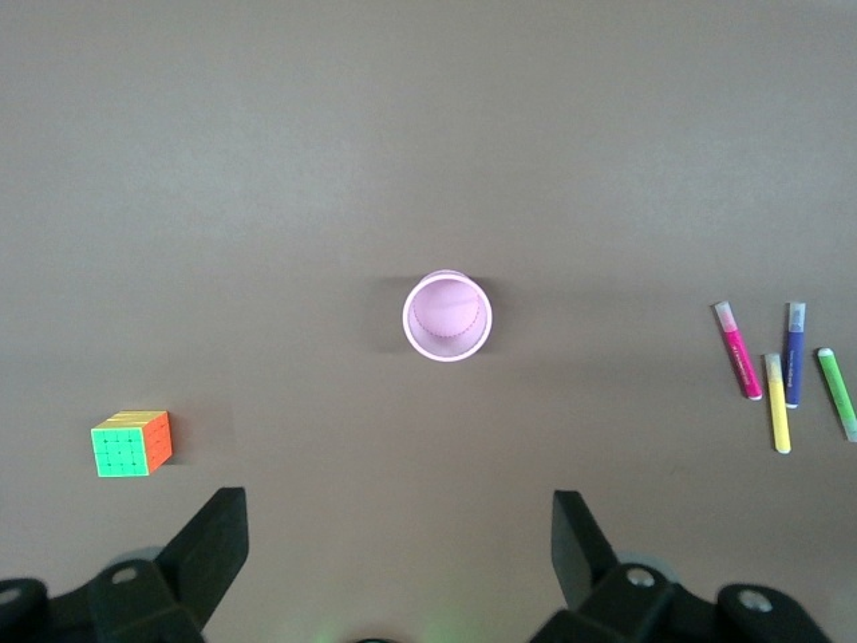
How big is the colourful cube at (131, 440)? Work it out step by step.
Real size ≈ 7.9 cm
Edges: (128, 412), (135, 476)
Size in pixels = sqrt((135 - 128)^2 + (476 - 412)^2) = 64 px
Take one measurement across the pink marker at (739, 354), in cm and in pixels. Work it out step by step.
Real size ≈ 13.2 cm
Edges: (721, 302), (756, 400)
Size in pixels = sqrt((756 - 721)^2 + (400 - 302)^2) = 104 px
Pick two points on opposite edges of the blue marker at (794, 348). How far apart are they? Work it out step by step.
Real size ≈ 12.9 cm
Edges: (792, 408), (797, 303)
Size in pixels = sqrt((797 - 792)^2 + (408 - 303)^2) = 105 px
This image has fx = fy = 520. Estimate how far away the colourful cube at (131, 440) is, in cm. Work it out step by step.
Distance = focal length * real size / size in pixels = 520 * 7.9 / 64 = 64.2 cm
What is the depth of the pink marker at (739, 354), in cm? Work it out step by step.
Distance = focal length * real size / size in pixels = 520 * 13.2 / 104 = 66.0 cm
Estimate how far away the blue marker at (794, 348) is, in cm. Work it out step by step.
Distance = focal length * real size / size in pixels = 520 * 12.9 / 105 = 63.9 cm
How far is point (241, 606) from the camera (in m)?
0.702
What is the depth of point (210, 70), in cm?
57.5
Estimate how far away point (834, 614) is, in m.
0.697
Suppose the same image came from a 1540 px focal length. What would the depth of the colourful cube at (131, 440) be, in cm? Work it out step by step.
Distance = focal length * real size / size in pixels = 1540 * 7.9 / 64 = 190.1 cm
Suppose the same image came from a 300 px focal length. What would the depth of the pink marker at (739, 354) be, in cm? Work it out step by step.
Distance = focal length * real size / size in pixels = 300 * 13.2 / 104 = 38.1 cm
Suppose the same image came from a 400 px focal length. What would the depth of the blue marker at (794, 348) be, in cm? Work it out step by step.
Distance = focal length * real size / size in pixels = 400 * 12.9 / 105 = 49.1 cm
